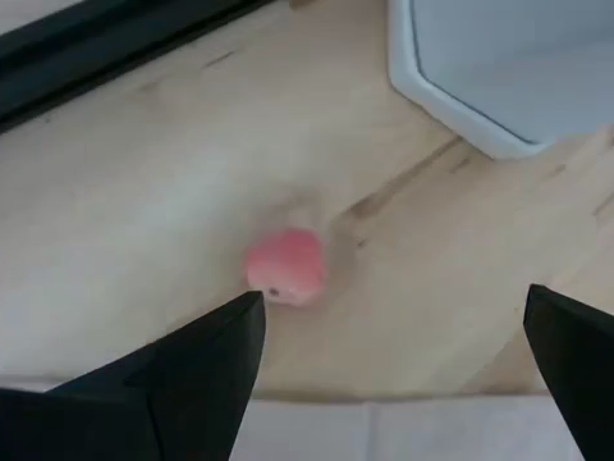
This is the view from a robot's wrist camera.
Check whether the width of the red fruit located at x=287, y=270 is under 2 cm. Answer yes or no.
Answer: no
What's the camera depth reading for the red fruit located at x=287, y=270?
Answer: about 15.8 cm
